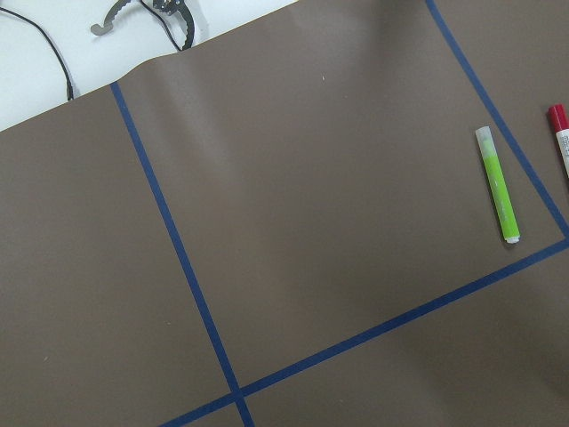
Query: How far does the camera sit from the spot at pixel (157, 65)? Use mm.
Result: 518
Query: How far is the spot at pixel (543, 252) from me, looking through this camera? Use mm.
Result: 453
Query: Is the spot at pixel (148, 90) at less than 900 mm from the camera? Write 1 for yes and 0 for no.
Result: 1
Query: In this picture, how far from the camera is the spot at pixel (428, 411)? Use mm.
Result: 430
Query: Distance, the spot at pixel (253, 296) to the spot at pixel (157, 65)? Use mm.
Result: 311
